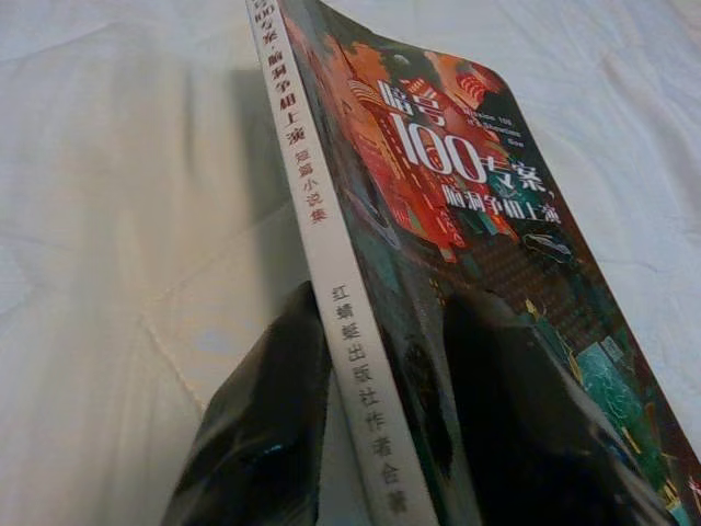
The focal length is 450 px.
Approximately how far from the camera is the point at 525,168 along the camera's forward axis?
19.6 cm

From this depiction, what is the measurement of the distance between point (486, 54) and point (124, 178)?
0.674 feet

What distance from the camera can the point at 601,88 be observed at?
0.263m

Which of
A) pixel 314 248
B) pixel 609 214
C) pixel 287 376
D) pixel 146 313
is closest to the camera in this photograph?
pixel 287 376

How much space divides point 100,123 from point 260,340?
0.462 ft

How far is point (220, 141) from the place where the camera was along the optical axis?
175mm

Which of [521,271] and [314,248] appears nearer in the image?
[314,248]

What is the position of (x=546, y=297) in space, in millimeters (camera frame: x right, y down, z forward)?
(70, 12, 162)

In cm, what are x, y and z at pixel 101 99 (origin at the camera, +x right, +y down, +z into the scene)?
(-9.9, -6.5, 17.5)

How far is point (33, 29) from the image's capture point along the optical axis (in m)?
0.186

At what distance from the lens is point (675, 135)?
0.254 metres

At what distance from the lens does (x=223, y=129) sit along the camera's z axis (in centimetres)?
17.9

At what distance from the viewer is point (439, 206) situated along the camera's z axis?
0.513 feet

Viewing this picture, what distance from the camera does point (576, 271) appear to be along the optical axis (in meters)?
0.178

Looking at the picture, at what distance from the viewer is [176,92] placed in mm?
184

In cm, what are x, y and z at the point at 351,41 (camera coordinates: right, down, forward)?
(-0.1, -8.8, 17.5)

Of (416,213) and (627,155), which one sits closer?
(416,213)

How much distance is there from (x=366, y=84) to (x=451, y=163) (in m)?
0.044

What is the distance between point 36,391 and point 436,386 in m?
0.106

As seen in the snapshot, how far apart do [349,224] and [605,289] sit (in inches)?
5.45

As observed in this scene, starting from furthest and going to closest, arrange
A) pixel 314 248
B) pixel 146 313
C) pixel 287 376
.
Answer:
pixel 146 313 > pixel 314 248 > pixel 287 376

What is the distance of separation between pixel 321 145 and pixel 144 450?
0.300 ft

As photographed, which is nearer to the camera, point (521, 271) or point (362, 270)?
point (362, 270)
